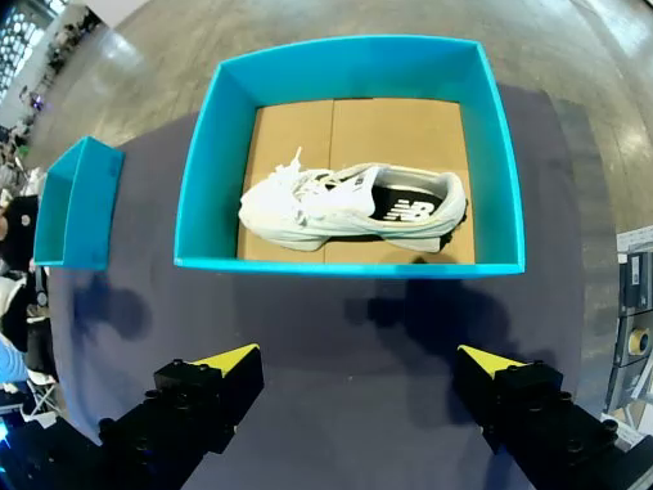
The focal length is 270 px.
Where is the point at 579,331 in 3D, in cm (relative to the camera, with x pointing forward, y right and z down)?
(27.7, 40.4, 14.0)

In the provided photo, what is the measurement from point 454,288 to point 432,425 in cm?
21.3

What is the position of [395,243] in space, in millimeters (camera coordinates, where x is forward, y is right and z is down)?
(351, 91, -2)

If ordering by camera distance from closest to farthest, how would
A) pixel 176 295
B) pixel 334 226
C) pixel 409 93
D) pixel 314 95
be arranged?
pixel 334 226 → pixel 409 93 → pixel 314 95 → pixel 176 295

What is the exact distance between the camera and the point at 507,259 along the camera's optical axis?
23.0 centimetres

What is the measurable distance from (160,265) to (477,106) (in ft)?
1.941

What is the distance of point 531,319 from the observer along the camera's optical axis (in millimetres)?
305

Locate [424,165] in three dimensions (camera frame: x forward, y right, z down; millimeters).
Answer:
(367, 142, -119)

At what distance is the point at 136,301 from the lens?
0.463 metres

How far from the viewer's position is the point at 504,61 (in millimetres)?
1107

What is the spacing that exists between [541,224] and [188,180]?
0.500 meters

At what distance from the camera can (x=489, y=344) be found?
31.6cm

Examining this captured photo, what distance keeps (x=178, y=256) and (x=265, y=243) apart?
0.149 meters

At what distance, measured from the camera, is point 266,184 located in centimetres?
34.0

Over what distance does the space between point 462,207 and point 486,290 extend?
0.501 ft

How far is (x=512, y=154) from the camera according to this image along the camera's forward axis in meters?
0.216

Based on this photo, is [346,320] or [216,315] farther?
[216,315]

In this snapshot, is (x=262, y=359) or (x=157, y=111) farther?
(x=157, y=111)

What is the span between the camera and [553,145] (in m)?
0.324

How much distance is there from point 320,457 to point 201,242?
37.8 cm

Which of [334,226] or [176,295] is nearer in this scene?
[334,226]

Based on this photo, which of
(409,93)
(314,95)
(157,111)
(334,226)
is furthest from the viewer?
(157,111)

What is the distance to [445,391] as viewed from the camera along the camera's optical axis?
0.321 meters
